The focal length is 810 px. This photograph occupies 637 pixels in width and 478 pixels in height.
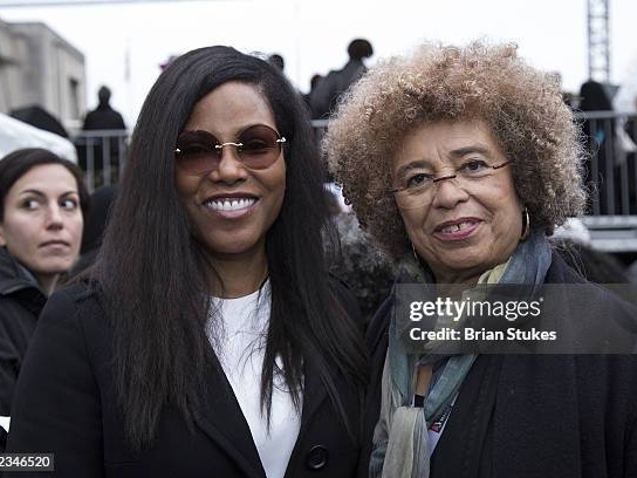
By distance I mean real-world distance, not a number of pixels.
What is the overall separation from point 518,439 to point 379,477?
36cm

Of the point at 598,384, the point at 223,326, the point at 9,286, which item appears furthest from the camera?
the point at 9,286

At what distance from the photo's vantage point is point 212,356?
1891 mm

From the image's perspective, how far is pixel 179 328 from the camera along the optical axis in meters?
1.87

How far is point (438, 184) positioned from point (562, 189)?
1.04 ft

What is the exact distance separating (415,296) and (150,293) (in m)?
0.65

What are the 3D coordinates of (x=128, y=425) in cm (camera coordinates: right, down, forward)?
(-41, 40, 175)

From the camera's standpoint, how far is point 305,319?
2.08 metres

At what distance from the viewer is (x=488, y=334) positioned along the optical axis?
1832mm

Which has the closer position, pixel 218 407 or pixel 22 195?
pixel 218 407

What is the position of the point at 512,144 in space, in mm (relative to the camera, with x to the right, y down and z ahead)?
(455, -221, 1895)

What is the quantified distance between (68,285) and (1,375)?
1.69 ft

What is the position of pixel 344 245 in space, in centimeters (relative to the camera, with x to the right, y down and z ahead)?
(9, 2, 282)

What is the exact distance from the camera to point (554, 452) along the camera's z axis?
1.65 metres

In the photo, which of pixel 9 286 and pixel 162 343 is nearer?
pixel 162 343

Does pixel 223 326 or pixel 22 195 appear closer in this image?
pixel 223 326

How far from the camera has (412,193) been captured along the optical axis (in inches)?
76.8

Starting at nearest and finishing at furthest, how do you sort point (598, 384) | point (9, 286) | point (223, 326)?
point (598, 384), point (223, 326), point (9, 286)

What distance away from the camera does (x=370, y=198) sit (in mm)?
2172

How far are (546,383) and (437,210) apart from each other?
0.47 m

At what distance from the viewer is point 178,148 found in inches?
75.6

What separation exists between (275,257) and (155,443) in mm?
609

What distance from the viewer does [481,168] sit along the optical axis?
188 cm
